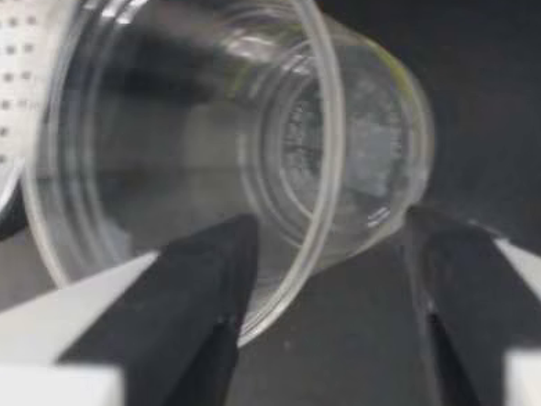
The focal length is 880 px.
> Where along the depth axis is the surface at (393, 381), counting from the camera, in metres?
0.227
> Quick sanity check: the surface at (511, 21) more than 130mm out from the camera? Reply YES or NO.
YES.
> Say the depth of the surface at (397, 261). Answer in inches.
8.9
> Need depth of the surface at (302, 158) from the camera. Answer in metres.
0.240
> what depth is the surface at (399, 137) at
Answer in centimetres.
22.6
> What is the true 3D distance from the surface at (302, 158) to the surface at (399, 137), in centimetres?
2.9
